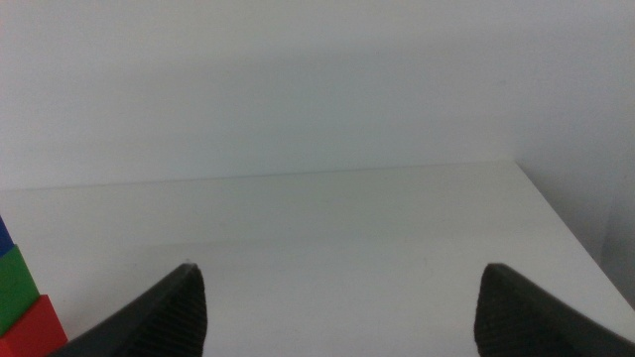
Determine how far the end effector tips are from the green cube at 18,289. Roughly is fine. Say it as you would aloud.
Thirty-three centimetres

